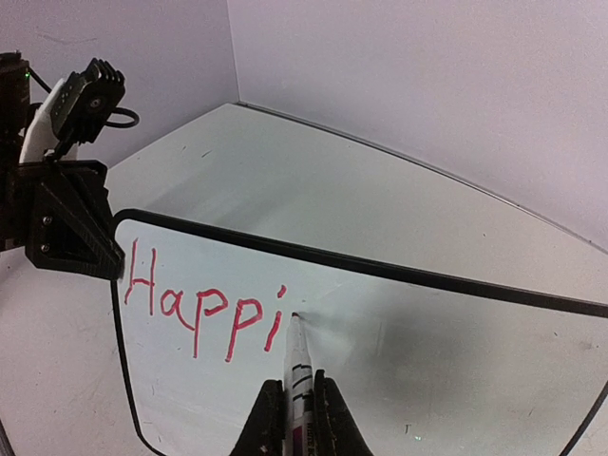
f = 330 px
**Question:** Could you check which is nearer to the camera, the spot at pixel [475, 166] or the spot at pixel [465, 313]?
**Answer:** spot at pixel [465, 313]

**Question:** How much is the distance from the spot at pixel [354, 101] to the spot at pixel [72, 54] (centimeters)? Digits only.
**Answer:** 53.9

**Question:** Not the pixel distance, the real one: how far is the spot at pixel [548, 122] from the spot at pixel [465, 313] (centimeters)? Digits only.
**Answer:** 43.8

**Question:** How far apart are the spot at pixel [153, 163] and the spot at pixel [475, 166] in real space, point to point (centimeters)? Digits only.
**Answer:** 58.7

**Question:** From the camera, how far is the spot at pixel [47, 403] (centimeters)? Digits only.
**Answer:** 25.4

**Question:** Which of these is closer to the viewer: the spot at pixel [72, 54] or the spot at pixel [548, 122]?
**Answer:** spot at pixel [548, 122]

